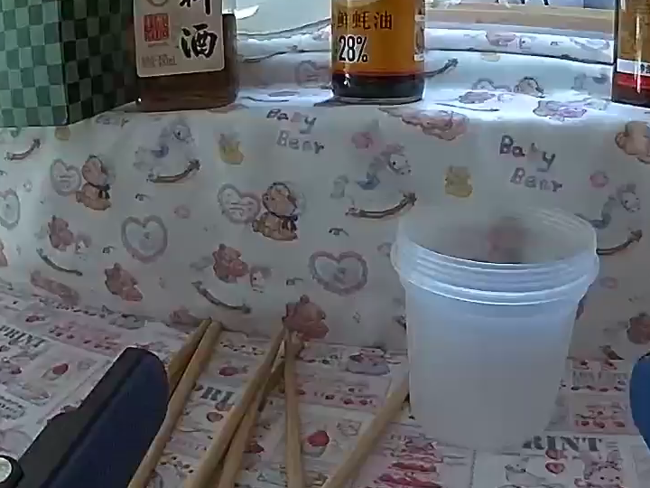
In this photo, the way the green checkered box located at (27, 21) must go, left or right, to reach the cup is right.
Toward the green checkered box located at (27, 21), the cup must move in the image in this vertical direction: up.
